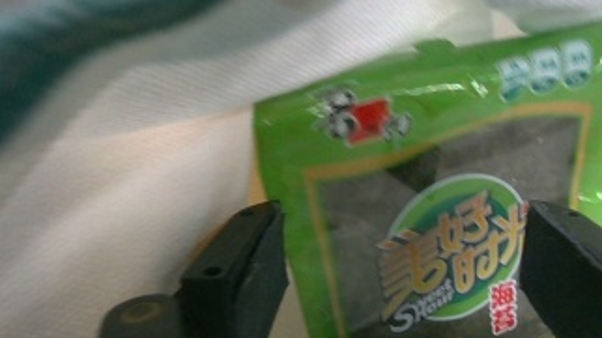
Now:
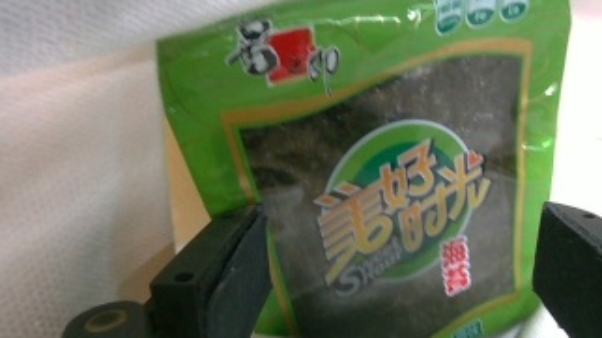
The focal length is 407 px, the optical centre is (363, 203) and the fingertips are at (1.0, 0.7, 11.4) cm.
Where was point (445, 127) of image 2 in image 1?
[502, 181]
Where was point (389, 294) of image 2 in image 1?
[439, 331]
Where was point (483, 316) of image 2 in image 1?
out of view
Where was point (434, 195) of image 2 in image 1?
[487, 241]
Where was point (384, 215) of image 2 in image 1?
[439, 259]
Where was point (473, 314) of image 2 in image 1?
out of view
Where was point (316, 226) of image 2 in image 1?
[377, 268]
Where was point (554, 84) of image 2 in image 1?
out of view
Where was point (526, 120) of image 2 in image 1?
[582, 174]
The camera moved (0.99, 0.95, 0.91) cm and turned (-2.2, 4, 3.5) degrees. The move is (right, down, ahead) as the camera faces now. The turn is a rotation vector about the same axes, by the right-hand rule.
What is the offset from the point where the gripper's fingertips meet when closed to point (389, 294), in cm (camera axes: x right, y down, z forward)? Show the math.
Match in image 1: (439, 331)
Lens distortion: small
With the camera's turn undone = (439, 331) rotated by (2.2, -4, -3.5) degrees = (416, 309)
Disparity in x = 416 - 389 = 27 px
Pixels from centre = 416 - 363 = 53 px
Depth = (focal length * move right - pixels from centre * move ahead) / disparity = (407 * 0.99 - 53 * 0.91) / 27 = (402.93 - 48.23) / 27 = 354.7 / 27 = 13.1 cm
Right of the camera = (x - centre x) * depth / focal length = (389 - 363) * 13.1 / 407 = 0.8 cm
Down from the camera = (y - centre y) * depth / focal length = (294 - 203) * 13.1 / 407 = 2.9 cm
From the fingertips = (right, down, depth) - fingertips = (0.8, 2.9, 13.1) - (1.0, 0.7, 11.4) = (-0.2, 2.2, 1.7) cm
Would closing now pinch that exact spot? no
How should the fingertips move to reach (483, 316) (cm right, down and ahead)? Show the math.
Match in image 1: out of view, so can't triangulate
Estimated depth ~ 14.9 cm
Right of the camera = (x - centre x) * depth / focal length = (483 - 363) * 14.9 / 407 = 4.4 cm
Down from the camera = (y - centre y) * depth / focal length = (316 - 203) * 14.9 / 407 = 4.1 cm
From the fingertips = (right, down, depth) - fingertips = (4.4, 4.1, 14.9) - (1.0, 0.7, 11.4) = (3.4, 3.4, 3.5) cm
Would closing now pinch that exact spot? no
